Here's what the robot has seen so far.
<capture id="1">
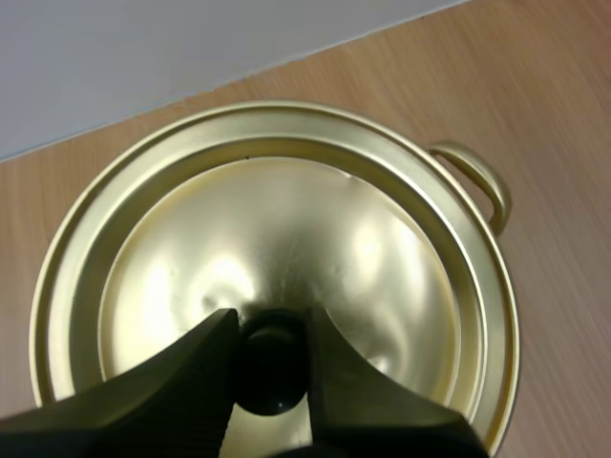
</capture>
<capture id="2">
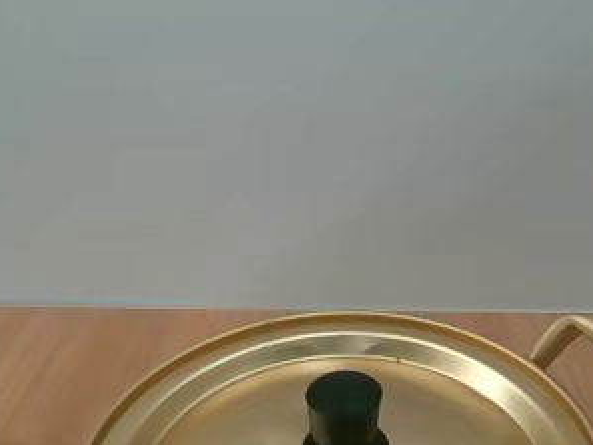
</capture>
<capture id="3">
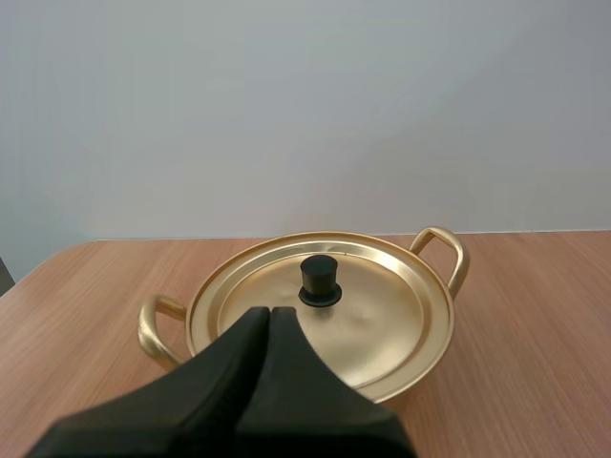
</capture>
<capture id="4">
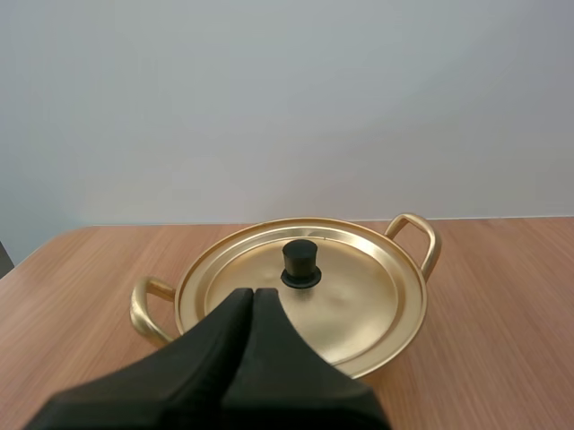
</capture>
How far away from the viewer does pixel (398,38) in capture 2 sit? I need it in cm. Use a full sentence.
In camera coordinates, pixel (398,38) in capture 2 has a depth of 37.9 centimetres.
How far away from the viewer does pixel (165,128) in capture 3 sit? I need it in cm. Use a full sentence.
The distance from the camera to pixel (165,128) in capture 3 is 39.1 centimetres.
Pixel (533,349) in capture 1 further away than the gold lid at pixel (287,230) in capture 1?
yes
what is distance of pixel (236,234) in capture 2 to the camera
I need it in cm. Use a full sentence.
In camera coordinates, pixel (236,234) in capture 2 has a depth of 44.0 centimetres.
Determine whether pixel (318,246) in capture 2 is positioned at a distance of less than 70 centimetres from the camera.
yes
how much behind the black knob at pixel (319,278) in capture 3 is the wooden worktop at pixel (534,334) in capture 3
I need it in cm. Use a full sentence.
Measured from the camera, the wooden worktop at pixel (534,334) in capture 3 sits behind the black knob at pixel (319,278) in capture 3 by 7.6 centimetres.
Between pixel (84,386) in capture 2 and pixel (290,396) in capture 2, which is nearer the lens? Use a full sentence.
In the comparison between pixel (290,396) in capture 2 and pixel (84,386) in capture 2, the closer to the camera is pixel (290,396) in capture 2.
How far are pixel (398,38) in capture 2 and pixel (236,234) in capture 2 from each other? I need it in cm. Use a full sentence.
distance from pixel (398,38) in capture 2 to pixel (236,234) in capture 2 is roughly 14.0 centimetres
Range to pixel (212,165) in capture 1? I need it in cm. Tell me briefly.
Pixel (212,165) in capture 1 sits 15.2 centimetres from the camera.
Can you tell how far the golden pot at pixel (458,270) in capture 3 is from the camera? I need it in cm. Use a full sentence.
The range from the camera to the golden pot at pixel (458,270) in capture 3 is 24.2 centimetres.
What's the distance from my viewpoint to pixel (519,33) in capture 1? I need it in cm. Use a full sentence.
From where the picture was taken, pixel (519,33) in capture 1 is about 26.6 centimetres away.
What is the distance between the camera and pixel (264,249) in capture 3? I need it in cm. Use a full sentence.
The z-distance from the camera to pixel (264,249) in capture 3 is 29.5 centimetres.
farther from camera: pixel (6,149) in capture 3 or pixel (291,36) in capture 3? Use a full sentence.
Looking at pixel (6,149) in capture 3 and pixel (291,36) in capture 3, the one further back is pixel (6,149) in capture 3.
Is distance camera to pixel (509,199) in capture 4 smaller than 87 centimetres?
yes
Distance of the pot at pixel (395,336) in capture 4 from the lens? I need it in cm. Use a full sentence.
The depth of the pot at pixel (395,336) in capture 4 is 18.1 centimetres.
